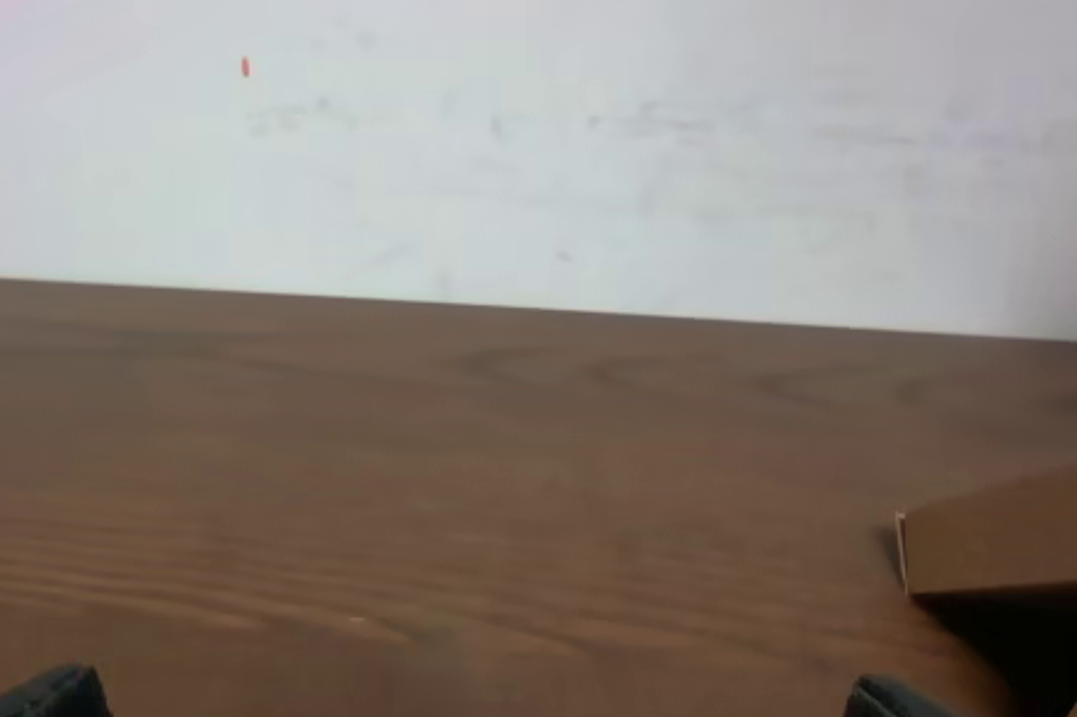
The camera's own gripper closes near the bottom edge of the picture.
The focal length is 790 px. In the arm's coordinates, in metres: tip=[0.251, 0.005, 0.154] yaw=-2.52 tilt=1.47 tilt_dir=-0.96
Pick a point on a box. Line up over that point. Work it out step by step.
Box: pixel (1020, 551)
Where the gripper would land: below the image
Gap right in the image ≈ 0.208 m
Gap up in the image ≈ 0.158 m
Image right, in the arm's axes = (cos(yaw), sin(yaw)) = (cos(-2.52), sin(-2.52)) = (-0.813, -0.582)
Image up, in the arm's axes = (-sin(yaw), cos(yaw)) = (0.582, -0.813)
Move = gap right · image right + gap up · image up = 0.208 · (-0.813, -0.582) + 0.158 · (0.582, -0.813) = (-0.077, -0.250) m
Goal = tip + move = (0.251, 0.005) + (-0.077, -0.250) = (0.174, -0.245) m
Distance to move = √((-0.077)² + (-0.250)²) = 0.262 m
Lined up before the move (within 0.02 m)? 0.262 ≥ 0.02, so no
